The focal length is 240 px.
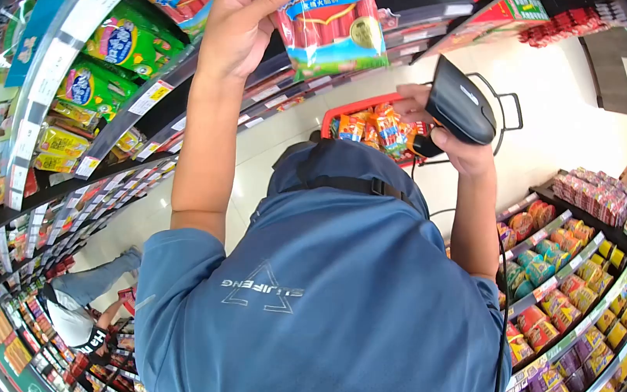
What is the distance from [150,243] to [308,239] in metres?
0.191

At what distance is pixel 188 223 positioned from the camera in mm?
294

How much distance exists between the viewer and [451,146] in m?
0.219

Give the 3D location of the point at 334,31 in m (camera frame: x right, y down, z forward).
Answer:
(0.020, -0.153, 0.183)

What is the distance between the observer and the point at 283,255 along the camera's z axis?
21.8 cm

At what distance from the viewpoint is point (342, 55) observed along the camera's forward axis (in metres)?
0.197

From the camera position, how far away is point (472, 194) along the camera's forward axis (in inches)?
11.03

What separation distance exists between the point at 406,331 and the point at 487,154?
20.8cm

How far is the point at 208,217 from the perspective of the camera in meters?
0.325

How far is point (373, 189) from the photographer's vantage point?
0.325m

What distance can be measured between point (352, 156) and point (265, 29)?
0.246 m

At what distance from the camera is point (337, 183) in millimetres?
341

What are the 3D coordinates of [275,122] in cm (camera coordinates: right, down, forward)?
(-20.0, -38.7, 121.3)

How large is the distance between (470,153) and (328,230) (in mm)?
179

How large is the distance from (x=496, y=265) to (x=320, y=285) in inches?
12.67

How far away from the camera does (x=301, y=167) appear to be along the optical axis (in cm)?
39.2

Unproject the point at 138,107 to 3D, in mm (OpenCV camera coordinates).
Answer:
(-327, -168, 337)
